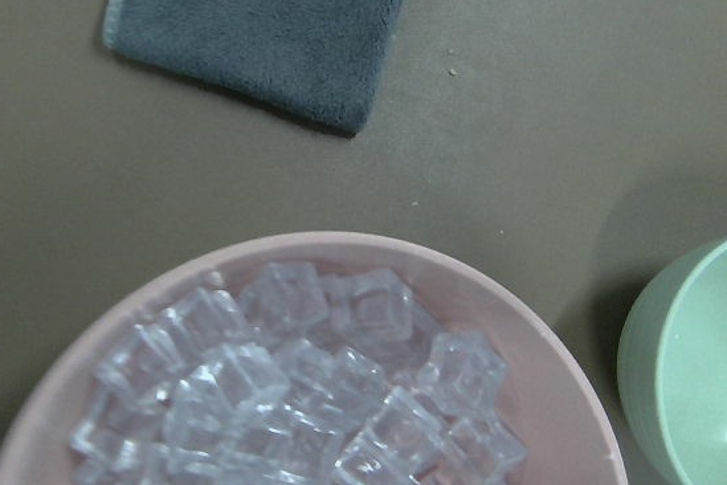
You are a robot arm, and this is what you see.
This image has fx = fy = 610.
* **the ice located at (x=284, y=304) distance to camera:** 22 cm
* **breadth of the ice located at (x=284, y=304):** 3 cm
